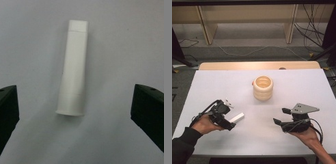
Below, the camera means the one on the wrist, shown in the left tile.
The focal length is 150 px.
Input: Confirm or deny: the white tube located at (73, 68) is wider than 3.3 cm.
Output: No.
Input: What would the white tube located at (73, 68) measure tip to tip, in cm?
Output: Around 9.5 cm.
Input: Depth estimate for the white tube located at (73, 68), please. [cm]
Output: Around 14.3 cm.
